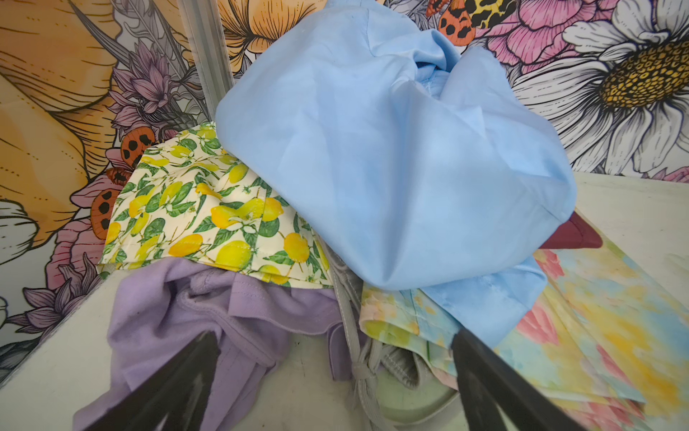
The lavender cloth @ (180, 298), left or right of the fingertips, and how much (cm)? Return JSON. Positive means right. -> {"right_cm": -10.4}
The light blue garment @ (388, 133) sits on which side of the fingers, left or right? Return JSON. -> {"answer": "right"}
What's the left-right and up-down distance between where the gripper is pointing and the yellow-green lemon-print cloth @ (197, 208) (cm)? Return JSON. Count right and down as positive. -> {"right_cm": -10.6, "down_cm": -0.2}
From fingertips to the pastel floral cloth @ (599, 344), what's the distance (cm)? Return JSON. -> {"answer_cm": 21.4}
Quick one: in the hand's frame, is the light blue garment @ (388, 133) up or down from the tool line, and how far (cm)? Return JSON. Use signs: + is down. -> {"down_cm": -5.0}
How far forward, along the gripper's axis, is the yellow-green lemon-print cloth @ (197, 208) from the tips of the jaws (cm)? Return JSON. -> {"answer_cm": 10.9}
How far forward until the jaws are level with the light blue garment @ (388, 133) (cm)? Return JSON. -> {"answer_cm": 14.0}
